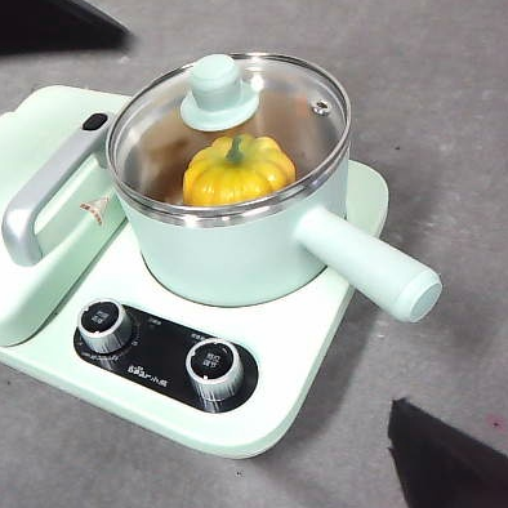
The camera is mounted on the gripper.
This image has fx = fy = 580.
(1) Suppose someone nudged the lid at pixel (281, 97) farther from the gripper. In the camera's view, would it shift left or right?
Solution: right
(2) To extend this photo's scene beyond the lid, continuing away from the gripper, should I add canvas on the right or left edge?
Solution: right
